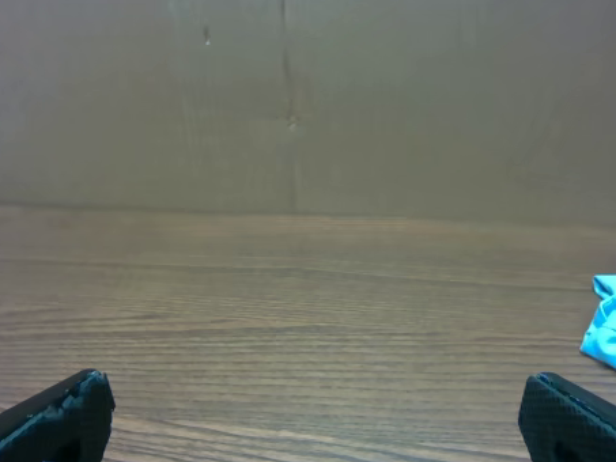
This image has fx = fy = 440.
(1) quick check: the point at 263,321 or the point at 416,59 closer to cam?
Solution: the point at 263,321
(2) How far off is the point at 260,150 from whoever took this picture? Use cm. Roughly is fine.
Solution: 62 cm
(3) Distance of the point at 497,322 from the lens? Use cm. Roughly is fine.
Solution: 41 cm
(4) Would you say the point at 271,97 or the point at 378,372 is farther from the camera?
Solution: the point at 271,97
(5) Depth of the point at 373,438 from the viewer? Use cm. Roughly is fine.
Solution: 30 cm
